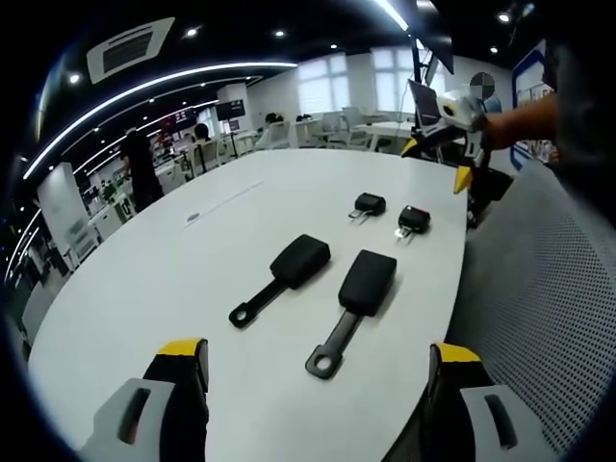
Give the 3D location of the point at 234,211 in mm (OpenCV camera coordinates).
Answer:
(-193, -79, 452)

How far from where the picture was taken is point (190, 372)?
62 millimetres

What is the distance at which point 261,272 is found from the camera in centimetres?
28.7

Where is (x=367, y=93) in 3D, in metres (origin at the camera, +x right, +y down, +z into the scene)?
(1.044, -3.106, 3.293)

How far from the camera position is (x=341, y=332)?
19.9 centimetres

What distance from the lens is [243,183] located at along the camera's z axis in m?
0.598

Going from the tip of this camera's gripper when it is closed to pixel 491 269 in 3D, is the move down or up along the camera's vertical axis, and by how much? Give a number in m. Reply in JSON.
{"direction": "up", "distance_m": 0.026}

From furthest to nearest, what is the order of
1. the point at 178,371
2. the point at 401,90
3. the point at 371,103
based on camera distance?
the point at 371,103 > the point at 401,90 > the point at 178,371

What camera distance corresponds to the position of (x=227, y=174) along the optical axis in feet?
2.368

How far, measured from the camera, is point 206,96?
14.264 ft

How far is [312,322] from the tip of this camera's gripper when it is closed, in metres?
0.106

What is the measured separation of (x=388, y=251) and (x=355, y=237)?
6.0 cm

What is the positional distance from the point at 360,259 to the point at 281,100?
576.9cm

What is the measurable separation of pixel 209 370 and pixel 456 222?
1.492 ft

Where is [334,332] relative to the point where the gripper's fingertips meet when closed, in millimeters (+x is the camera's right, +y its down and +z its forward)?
(15, 33, 85)

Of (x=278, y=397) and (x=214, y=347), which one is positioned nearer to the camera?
(x=278, y=397)

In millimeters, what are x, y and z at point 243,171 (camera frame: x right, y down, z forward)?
(-275, -277, 711)

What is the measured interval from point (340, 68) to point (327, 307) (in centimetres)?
497.5

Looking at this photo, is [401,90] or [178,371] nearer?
[178,371]

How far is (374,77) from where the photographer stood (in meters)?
3.014

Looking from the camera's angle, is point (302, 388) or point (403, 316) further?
point (403, 316)

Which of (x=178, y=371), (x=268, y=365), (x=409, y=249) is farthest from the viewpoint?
(x=409, y=249)

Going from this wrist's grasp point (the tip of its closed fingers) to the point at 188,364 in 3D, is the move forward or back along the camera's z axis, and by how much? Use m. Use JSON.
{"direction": "back", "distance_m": 0.049}

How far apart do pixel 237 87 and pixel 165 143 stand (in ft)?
8.817

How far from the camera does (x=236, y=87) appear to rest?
444.4 cm

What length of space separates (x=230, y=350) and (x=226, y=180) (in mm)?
624

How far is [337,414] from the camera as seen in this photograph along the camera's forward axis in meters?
0.136
